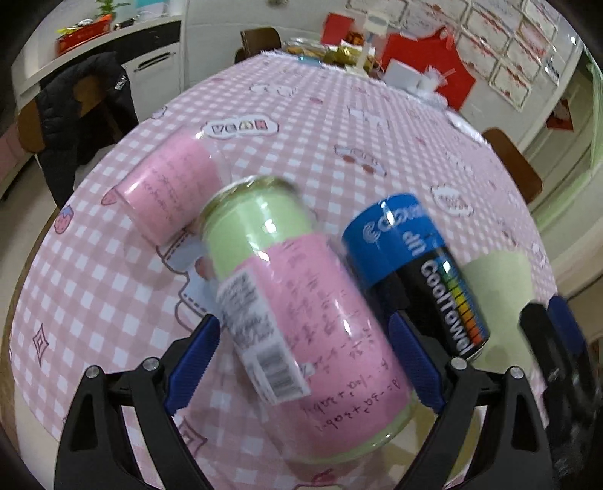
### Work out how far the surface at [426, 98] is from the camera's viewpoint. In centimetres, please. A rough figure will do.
Somewhere near 54 centimetres.

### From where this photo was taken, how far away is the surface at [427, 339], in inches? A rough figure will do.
That's 3 inches.

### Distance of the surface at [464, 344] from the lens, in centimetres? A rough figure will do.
Close to 9 centimetres.

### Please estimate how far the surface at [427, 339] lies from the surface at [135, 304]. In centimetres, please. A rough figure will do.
Just about 17 centimetres.

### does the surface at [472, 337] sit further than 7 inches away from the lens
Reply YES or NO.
NO

